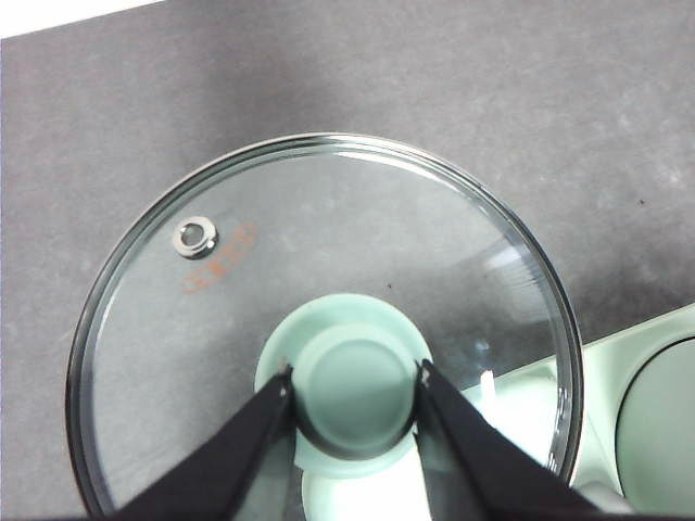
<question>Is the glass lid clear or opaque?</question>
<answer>Clear, see-through</answer>
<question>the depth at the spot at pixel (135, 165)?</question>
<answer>around 15.0 in</answer>
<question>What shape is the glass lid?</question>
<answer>Round</answer>
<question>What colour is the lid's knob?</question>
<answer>Pale green</answer>
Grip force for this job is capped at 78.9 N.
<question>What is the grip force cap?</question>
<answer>The grip force is capped at 78.9 N.</answer>
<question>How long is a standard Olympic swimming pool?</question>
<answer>50 metres</answer>
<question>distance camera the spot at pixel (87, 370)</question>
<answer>around 5.6 in</answer>
